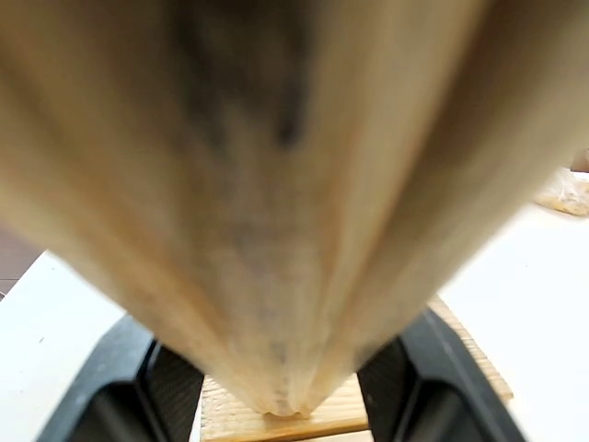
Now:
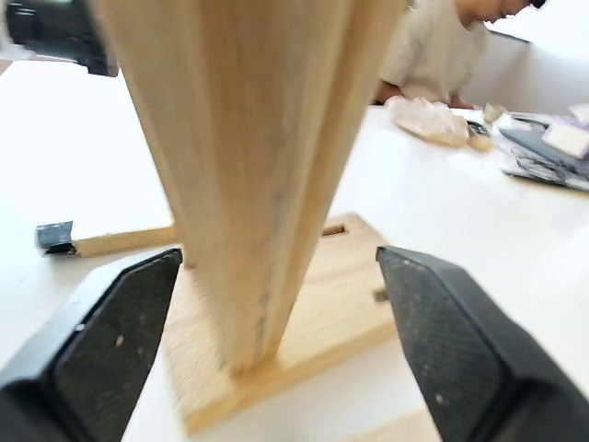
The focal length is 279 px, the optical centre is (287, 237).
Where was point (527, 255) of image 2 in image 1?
out of view
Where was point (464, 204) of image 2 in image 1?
[581, 284]
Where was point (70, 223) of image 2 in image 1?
hidden
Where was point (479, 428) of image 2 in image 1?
on the gripper
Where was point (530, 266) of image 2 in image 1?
out of view
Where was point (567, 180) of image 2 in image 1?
out of view
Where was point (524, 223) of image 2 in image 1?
out of view
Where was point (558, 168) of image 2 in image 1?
out of view
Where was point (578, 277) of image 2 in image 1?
out of view
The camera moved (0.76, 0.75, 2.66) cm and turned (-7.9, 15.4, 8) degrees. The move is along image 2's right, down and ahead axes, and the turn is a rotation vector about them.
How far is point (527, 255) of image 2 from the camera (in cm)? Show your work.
Match in image 1: out of view, so can't triangulate
Depth ≈ 35.3 cm
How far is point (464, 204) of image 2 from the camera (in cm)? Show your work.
Match in image 1: (581, 284)
Lens distortion: small
Corrected for the turn = (581, 284) rotated by (7.9, -15.4, -8) degrees = (455, 211)
Shift in x = 455 - 464 = -9 px, too small to triangulate
Depth ≈ 42.3 cm
